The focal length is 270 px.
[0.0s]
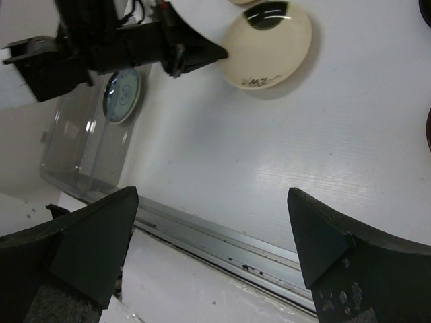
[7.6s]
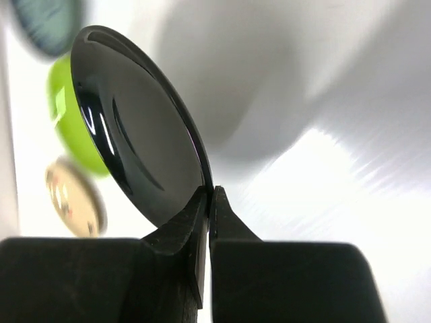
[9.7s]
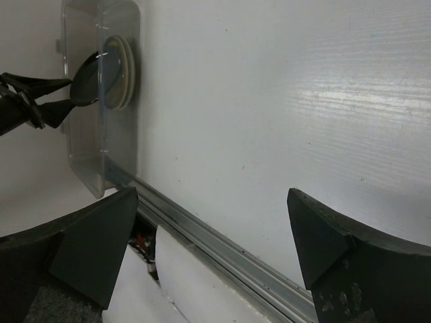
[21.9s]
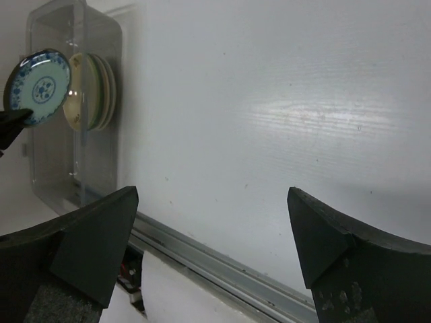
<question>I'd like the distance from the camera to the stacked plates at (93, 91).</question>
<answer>Around 18.8 inches.</answer>
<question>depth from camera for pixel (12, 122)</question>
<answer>Around 17.5 inches.</answer>
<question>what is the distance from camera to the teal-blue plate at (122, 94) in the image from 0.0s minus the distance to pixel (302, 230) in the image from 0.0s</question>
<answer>Around 20.2 inches.</answer>
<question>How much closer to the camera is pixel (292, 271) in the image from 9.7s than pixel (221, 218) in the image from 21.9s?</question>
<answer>3.2 inches.</answer>
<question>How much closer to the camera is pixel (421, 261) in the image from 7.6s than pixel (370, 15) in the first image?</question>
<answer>6.7 inches.</answer>
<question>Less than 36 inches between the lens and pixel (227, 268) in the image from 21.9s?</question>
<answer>Yes.</answer>
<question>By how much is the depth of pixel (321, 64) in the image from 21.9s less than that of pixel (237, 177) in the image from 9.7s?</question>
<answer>3.0 inches.</answer>
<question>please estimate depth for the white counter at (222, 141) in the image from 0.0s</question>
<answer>Around 18.1 inches.</answer>
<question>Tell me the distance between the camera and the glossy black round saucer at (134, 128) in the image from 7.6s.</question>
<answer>Around 6.8 inches.</answer>
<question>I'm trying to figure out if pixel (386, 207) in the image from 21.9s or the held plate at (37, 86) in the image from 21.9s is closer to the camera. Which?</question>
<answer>Pixel (386, 207) in the image from 21.9s.</answer>
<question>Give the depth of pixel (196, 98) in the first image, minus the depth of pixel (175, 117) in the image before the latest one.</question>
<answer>2.7 inches.</answer>
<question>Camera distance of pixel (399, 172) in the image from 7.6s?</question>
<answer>Around 6.6 inches.</answer>
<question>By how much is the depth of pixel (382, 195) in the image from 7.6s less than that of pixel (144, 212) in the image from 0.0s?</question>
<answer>14.9 inches.</answer>
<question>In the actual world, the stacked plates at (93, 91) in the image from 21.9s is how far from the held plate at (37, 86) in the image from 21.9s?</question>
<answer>Around 3.8 inches.</answer>
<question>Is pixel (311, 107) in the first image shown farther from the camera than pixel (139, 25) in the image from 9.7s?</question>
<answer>No.</answer>
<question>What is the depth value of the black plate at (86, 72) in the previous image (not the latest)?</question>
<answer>Around 21.8 inches.</answer>
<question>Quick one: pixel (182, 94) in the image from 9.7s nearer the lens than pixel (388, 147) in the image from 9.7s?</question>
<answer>No.</answer>
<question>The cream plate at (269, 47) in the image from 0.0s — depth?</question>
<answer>Around 17.1 inches.</answer>
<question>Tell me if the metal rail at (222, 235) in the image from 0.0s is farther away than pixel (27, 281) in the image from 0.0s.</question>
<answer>Yes.</answer>
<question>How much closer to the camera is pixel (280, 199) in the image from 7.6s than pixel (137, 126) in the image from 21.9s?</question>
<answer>10.7 inches.</answer>
